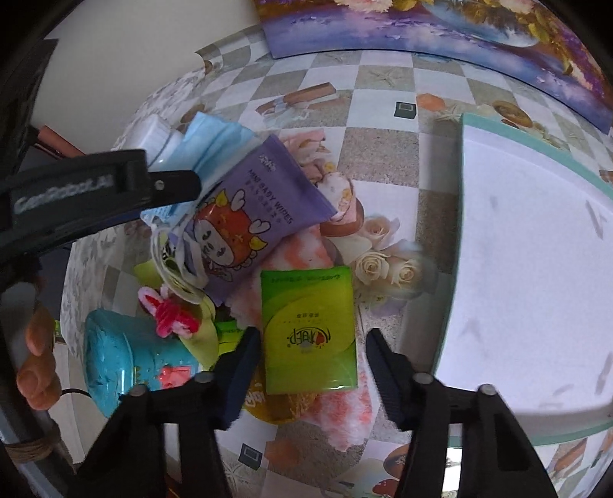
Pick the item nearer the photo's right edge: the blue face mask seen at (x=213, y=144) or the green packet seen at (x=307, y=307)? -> the green packet
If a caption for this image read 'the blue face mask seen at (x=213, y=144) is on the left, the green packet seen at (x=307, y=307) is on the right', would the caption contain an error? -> no
